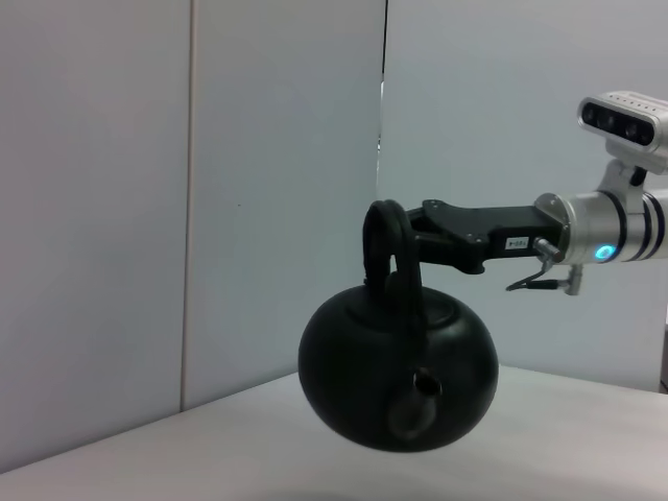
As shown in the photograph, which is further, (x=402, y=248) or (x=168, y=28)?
(x=168, y=28)

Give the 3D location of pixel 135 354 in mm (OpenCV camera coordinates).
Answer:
(-177, 94, 590)

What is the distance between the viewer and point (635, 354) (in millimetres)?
826

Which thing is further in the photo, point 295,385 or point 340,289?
point 340,289

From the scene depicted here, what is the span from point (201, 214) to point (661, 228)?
41.2 centimetres

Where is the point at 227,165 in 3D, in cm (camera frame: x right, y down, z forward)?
(-10.6, -9.3, 67.4)

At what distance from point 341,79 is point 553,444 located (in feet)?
1.724

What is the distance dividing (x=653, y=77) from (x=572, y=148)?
0.404ft

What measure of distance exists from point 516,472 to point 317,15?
57.4cm

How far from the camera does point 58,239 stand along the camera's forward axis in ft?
1.681

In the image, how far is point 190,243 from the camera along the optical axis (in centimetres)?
63.7

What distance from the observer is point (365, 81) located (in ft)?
3.014

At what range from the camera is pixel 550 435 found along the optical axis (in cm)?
61.7

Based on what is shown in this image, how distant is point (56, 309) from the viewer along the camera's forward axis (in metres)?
0.517

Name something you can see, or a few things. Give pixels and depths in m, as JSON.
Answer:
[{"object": "teapot", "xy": [397, 365], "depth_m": 0.367}]

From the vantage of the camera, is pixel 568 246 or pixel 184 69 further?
pixel 184 69

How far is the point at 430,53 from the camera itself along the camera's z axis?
3.044 ft

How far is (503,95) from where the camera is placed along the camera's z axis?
878mm
